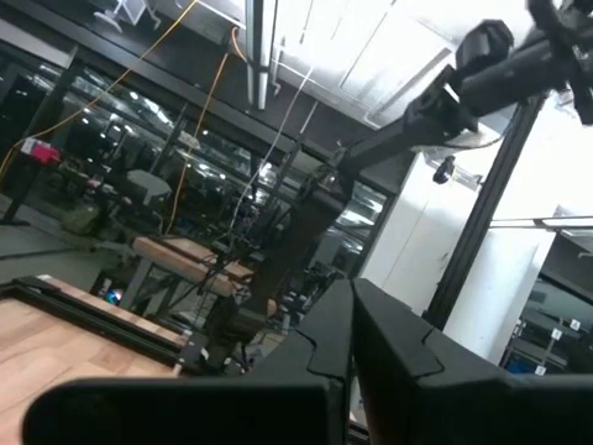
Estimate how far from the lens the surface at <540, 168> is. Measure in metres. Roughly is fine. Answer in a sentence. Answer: That's 3.4 m.
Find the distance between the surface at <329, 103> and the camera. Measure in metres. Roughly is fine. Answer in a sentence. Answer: Its depth is about 5.1 m.
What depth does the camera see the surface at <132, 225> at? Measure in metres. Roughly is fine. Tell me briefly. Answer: Around 4.6 m.
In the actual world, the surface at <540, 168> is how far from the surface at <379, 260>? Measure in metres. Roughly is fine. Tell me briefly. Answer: About 2.1 m apart.
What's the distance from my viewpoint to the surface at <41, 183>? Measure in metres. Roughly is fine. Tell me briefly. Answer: Somewhere near 4.6 m.
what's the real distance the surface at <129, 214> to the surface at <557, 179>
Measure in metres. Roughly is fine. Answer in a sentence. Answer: They're about 4.4 m apart.
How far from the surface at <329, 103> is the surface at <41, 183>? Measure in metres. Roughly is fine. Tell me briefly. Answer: About 3.5 m.
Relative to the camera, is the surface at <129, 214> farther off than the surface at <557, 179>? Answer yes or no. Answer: Yes
